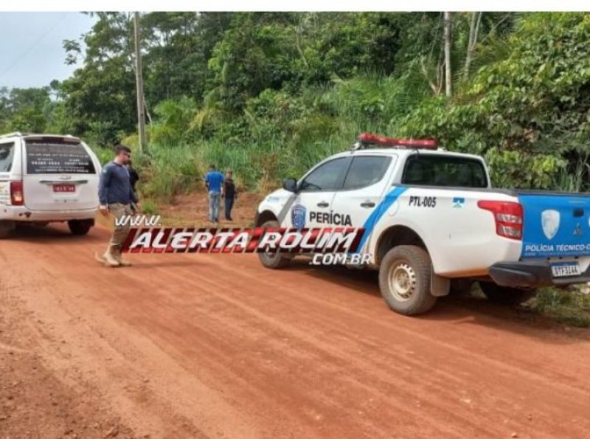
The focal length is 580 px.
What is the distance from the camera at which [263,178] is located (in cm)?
1706

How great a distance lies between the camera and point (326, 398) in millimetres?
3949

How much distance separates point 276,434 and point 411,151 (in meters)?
4.06

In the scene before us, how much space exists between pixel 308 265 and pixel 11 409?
17.6 feet

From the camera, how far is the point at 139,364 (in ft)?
14.8

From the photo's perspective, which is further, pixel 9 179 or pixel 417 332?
pixel 9 179

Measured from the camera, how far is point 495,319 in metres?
6.04

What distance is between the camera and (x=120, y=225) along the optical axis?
8.36 metres

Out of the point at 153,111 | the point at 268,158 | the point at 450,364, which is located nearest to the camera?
the point at 450,364

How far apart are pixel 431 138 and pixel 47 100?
6510 centimetres

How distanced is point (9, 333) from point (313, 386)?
297 cm

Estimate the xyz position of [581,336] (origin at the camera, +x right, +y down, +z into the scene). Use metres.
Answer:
(2.75, 1.12, 5.55)

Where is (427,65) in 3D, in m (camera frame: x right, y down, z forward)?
(3.82, -4.45, 16.69)

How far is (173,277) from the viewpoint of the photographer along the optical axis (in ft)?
25.4

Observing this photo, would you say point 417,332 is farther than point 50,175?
No

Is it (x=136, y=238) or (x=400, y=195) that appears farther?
(x=136, y=238)

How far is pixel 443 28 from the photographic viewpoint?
1639 centimetres

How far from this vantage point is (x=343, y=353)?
191 inches

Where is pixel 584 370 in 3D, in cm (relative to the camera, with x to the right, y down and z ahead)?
(232, 120, 463)

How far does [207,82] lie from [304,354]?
885 inches

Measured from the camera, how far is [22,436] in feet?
11.1

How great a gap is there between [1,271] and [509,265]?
6593 mm

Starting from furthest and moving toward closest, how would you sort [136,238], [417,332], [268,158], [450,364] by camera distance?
[268,158]
[136,238]
[417,332]
[450,364]
